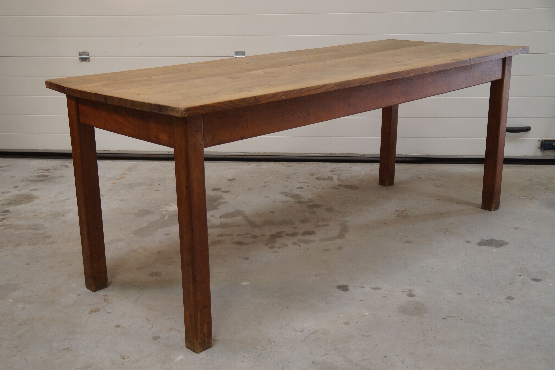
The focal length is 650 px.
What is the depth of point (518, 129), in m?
3.895
